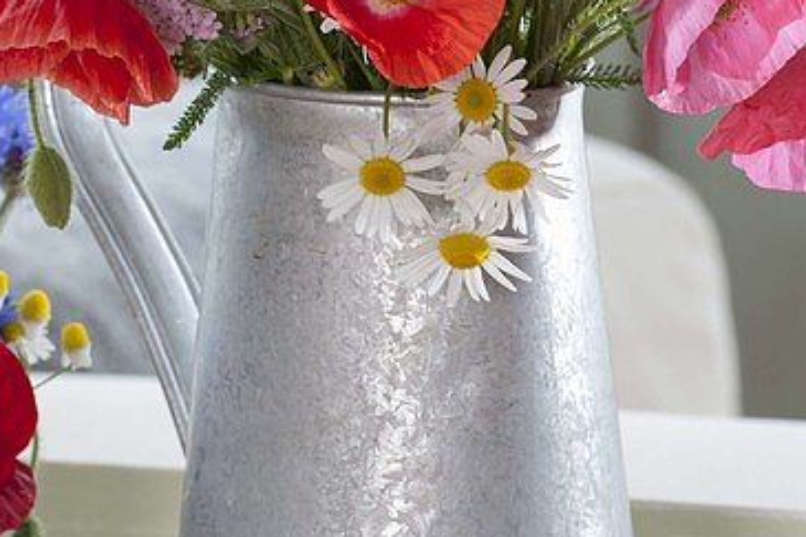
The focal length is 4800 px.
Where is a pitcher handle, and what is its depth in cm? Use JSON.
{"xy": [133, 246], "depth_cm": 144.9}
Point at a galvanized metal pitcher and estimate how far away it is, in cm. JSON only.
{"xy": [383, 478], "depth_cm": 136.0}
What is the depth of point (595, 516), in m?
1.40
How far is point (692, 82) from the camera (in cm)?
130.4
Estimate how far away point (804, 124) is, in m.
1.32
